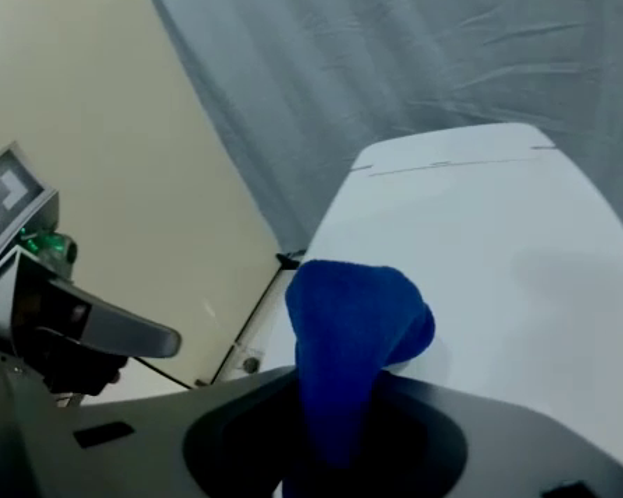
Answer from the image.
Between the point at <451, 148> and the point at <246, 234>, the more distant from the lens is the point at <246, 234>.
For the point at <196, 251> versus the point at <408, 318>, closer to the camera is the point at <408, 318>.
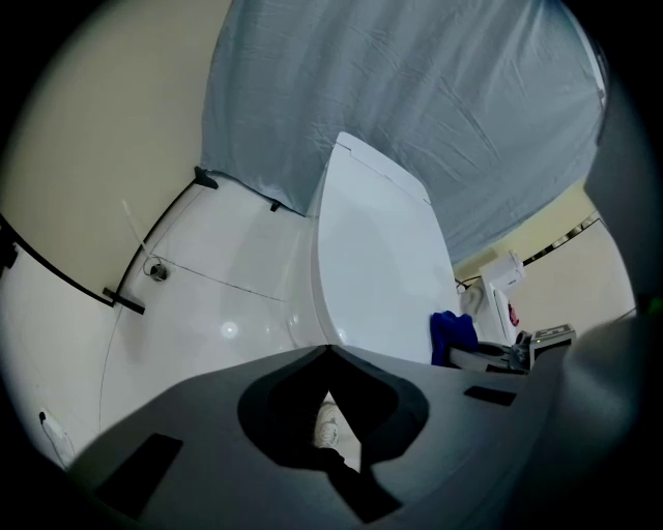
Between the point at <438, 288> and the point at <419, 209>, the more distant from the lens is the point at <419, 209>.
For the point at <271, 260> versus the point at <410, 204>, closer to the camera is the point at <410, 204>.
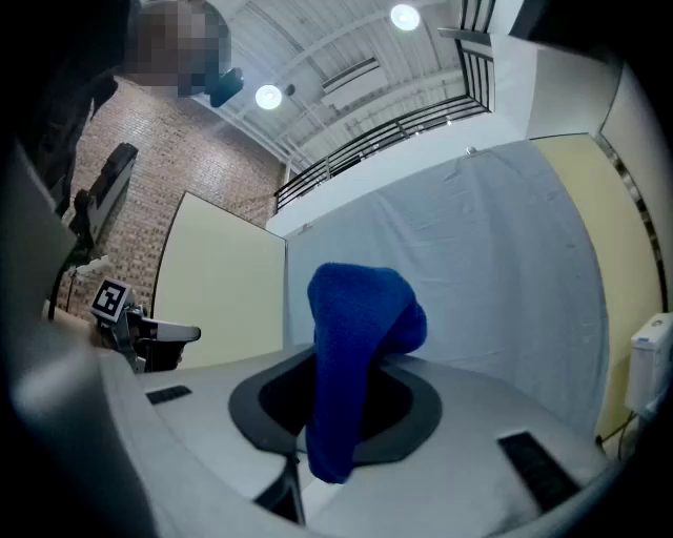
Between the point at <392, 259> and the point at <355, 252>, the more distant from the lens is the point at <355, 252>.
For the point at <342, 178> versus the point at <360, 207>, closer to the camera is the point at <360, 207>.
